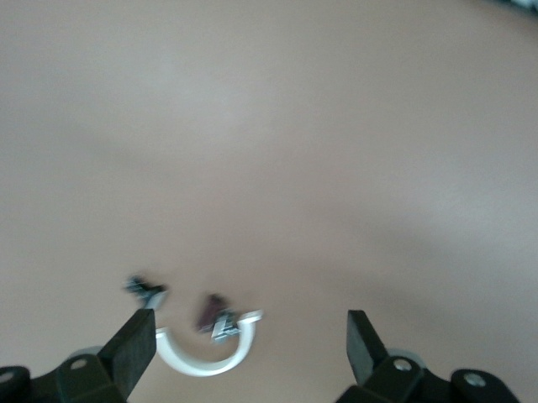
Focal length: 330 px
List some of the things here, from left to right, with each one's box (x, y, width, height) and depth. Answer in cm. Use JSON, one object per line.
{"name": "small black metal part", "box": [124, 275, 43, 35], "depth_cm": 54.0}
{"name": "white curved plastic handle", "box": [156, 311, 107, 66], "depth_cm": 56.5}

